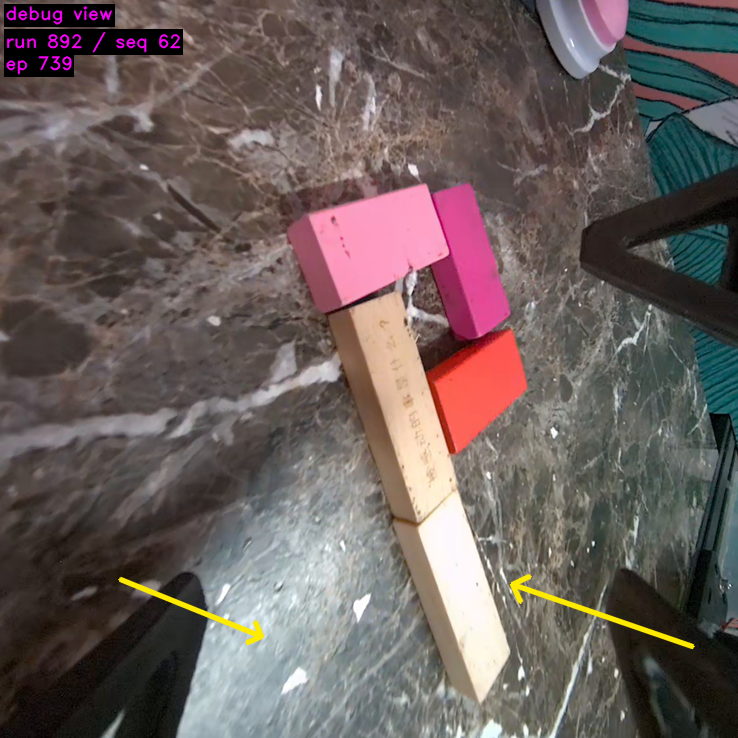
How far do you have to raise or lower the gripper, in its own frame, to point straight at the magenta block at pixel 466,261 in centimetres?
up: 4.2
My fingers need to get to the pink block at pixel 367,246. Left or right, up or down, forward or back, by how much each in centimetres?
left: 1.2, then up: 5.6, then forward: 8.1
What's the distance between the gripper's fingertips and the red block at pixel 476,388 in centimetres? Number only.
9.4
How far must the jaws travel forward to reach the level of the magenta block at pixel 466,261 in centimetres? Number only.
11.5
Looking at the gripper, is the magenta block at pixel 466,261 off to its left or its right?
right
